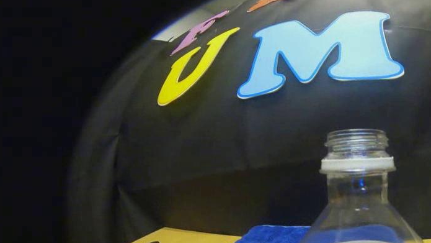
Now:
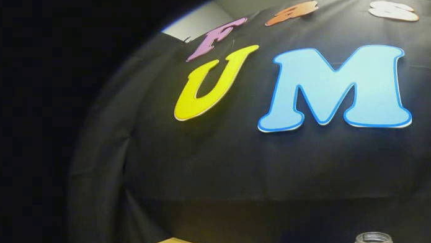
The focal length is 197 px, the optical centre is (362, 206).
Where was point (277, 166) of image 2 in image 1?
[258, 131]
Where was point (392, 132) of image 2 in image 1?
[383, 84]
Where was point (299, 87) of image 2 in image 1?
[279, 53]
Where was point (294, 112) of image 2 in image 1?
[275, 75]
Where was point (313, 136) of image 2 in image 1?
[296, 96]
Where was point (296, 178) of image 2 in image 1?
[279, 141]
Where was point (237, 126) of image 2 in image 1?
[217, 99]
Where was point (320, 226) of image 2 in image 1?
[308, 194]
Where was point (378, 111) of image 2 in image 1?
[366, 64]
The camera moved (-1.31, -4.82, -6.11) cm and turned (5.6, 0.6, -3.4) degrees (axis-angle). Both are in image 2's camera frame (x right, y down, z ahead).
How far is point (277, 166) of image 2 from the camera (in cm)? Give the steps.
In image 1: (258, 131)
Lens distortion: too large to triangulate
Depth by eye ≈ 40.9 cm
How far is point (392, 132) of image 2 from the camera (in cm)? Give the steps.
In image 1: (383, 84)
Lens distortion: too large to triangulate
Depth by eye ≈ 39.4 cm
